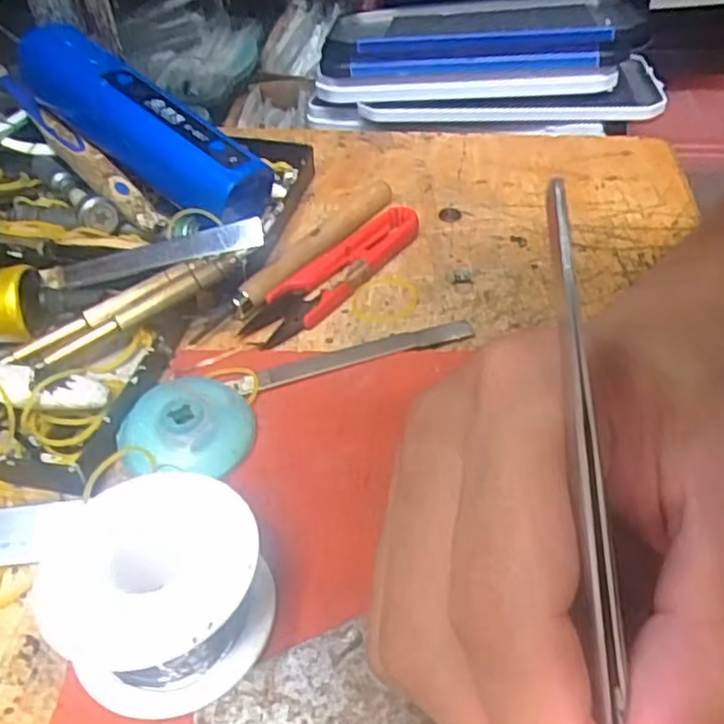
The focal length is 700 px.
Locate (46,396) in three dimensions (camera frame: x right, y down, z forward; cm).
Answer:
(-10.4, 1.1, 23.1)

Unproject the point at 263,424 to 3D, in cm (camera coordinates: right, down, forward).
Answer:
(-3.4, 2.1, 24.3)

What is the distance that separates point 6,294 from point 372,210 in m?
0.161

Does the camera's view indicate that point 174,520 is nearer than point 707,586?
No

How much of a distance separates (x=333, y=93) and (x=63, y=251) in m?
0.192

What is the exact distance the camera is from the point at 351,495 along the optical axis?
22.2 cm

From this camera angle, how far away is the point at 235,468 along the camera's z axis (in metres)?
0.229

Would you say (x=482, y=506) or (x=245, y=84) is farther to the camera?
(x=245, y=84)

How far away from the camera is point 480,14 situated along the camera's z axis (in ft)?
1.447

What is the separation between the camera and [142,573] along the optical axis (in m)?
0.174

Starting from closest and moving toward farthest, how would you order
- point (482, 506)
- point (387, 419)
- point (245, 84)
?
1. point (482, 506)
2. point (387, 419)
3. point (245, 84)

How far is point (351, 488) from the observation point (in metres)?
0.224

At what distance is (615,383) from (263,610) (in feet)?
0.378

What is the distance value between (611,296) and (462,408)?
0.173m

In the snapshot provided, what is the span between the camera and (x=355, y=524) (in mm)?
215

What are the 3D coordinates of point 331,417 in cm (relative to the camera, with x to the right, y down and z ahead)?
(-1.1, 1.9, 24.5)

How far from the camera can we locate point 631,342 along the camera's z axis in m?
0.147

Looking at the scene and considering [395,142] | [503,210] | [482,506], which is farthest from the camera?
[395,142]

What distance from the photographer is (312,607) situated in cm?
19.7

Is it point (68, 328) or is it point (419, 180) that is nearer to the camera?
point (68, 328)

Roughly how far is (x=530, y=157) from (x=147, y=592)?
296mm

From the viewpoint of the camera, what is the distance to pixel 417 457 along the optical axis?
0.151m

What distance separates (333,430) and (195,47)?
563 millimetres
